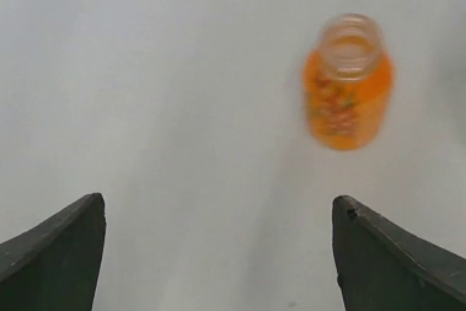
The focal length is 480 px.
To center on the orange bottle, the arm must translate right.
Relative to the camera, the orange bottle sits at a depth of 30.9 centimetres.
